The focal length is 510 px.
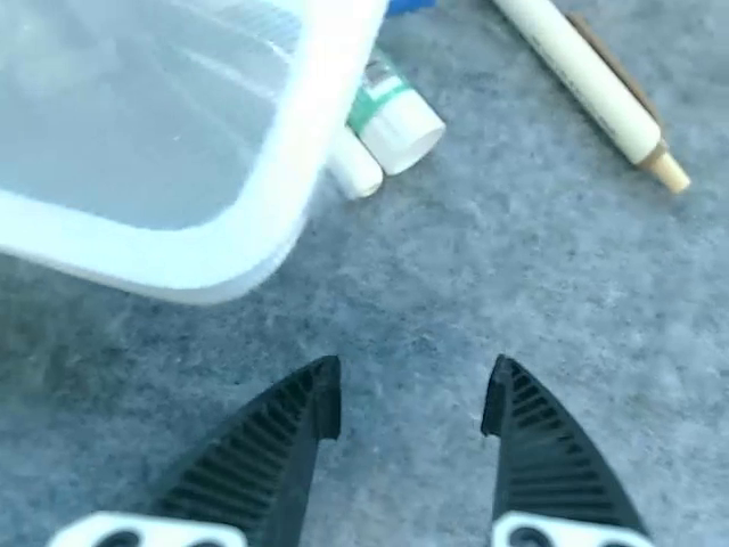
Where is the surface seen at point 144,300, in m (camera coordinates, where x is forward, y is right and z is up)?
(0.134, -0.061, -0.007)

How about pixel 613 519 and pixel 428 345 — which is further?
pixel 428 345

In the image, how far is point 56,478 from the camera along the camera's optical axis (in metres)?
0.127

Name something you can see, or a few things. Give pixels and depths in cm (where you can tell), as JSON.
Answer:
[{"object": "green band", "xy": [373, 101]}, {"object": "cream pen", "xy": [591, 87], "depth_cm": 14.1}]

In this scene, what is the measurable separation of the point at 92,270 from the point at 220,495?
4.3 cm

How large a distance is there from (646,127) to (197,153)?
120 millimetres

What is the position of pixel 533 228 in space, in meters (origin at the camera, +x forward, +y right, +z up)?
(0.142, 0.043, 0.013)

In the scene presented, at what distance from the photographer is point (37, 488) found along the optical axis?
12.6 centimetres

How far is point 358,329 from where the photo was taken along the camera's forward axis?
13.5 centimetres

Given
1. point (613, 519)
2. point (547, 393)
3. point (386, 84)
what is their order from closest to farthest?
point (613, 519) → point (547, 393) → point (386, 84)

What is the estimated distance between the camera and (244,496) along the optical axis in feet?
0.276

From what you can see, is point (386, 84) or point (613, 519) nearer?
point (613, 519)

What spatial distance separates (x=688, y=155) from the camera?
5.80 inches

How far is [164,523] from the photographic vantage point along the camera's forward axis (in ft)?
0.245

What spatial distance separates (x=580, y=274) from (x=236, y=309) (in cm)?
9.3

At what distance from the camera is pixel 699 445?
0.443 ft

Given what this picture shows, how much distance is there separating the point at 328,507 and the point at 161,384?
0.052 metres

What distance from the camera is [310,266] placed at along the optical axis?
0.137 metres
